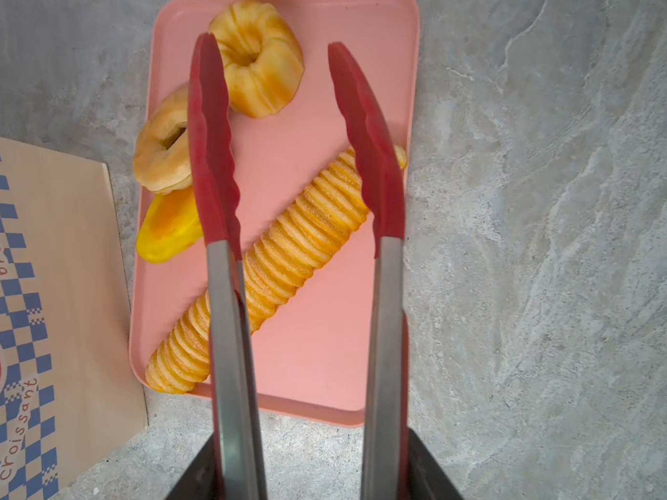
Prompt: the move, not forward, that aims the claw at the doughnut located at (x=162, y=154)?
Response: To face the doughnut located at (x=162, y=154) head-on, the hand should translate 14 centimeters to the left and 3 centimeters up.

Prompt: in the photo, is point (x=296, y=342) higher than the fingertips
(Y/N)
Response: Y.

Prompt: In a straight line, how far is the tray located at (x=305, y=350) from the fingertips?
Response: Measured from the fingertips, the tray located at (x=305, y=350) is 23 centimeters away.

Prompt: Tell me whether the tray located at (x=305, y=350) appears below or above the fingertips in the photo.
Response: The tray located at (x=305, y=350) appears above the fingertips in the photo.

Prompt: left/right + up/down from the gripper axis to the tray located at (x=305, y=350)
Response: The sideways and vertical offset from the gripper's axis to the tray located at (x=305, y=350) is 1 centimeter to the left and 13 centimeters down.

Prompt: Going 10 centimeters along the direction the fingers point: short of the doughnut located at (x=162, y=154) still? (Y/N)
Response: Y.

